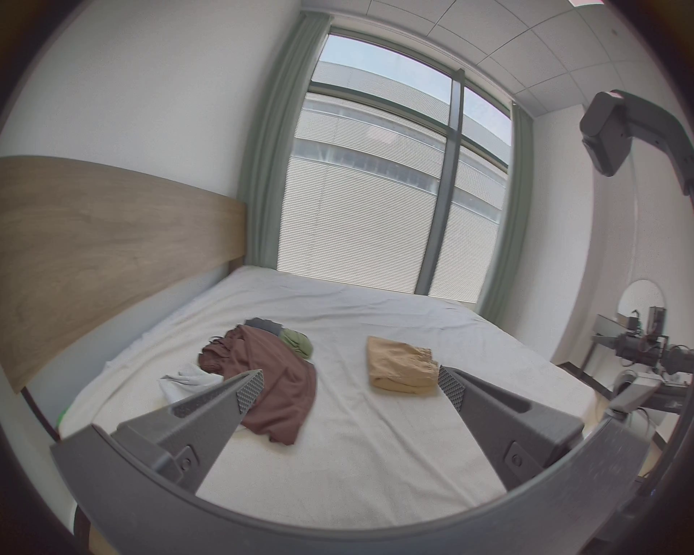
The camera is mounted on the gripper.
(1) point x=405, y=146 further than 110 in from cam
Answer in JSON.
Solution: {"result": false}
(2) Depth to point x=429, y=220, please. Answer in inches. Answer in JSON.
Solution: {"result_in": 66}
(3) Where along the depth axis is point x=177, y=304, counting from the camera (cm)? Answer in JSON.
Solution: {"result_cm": 60}
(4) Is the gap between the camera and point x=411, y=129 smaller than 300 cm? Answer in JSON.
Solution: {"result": true}
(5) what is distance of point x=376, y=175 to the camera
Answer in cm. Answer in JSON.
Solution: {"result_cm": 150}
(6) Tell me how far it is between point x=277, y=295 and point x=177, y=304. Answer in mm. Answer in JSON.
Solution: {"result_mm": 482}
